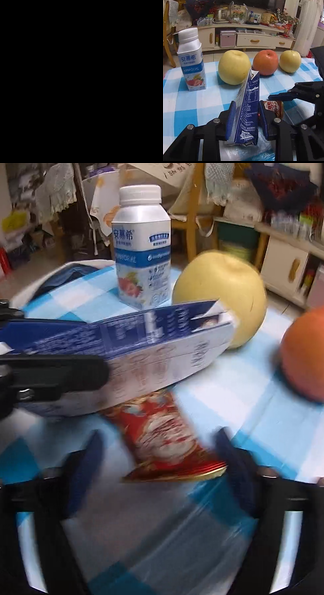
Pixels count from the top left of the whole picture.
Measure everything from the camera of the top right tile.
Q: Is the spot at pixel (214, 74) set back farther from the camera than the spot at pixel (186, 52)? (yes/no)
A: Yes.
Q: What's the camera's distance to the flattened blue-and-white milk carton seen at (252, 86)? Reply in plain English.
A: It's roughly 5.9 in from the lens.
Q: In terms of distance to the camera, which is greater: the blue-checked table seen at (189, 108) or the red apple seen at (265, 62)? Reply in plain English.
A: It would be the red apple.
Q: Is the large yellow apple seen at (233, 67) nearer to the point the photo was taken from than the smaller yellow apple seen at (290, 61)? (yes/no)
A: Yes.
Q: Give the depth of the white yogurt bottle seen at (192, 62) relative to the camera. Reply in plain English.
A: About 5.7 in from the camera.
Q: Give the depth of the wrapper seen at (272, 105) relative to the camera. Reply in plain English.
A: Roughly 5.9 in from the viewpoint.
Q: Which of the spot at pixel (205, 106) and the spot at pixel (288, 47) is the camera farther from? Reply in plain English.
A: The spot at pixel (288, 47) is more distant.
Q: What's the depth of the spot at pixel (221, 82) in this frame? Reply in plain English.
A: Looks like 8.7 in.
